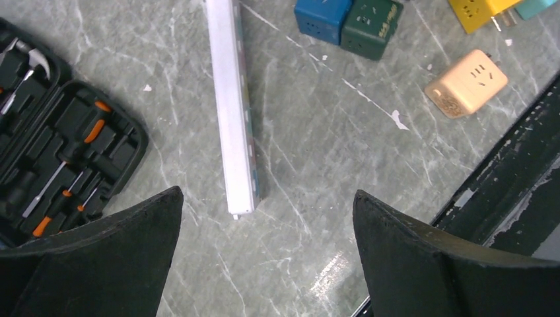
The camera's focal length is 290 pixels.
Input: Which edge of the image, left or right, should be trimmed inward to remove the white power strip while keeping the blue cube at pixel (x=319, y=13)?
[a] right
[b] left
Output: b
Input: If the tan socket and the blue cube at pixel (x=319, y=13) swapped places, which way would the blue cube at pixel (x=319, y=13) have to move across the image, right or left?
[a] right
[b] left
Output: a
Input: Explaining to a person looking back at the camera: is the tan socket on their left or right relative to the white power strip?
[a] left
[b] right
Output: a
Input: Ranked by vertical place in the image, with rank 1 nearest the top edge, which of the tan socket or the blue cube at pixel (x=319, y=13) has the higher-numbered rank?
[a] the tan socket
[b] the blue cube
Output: a
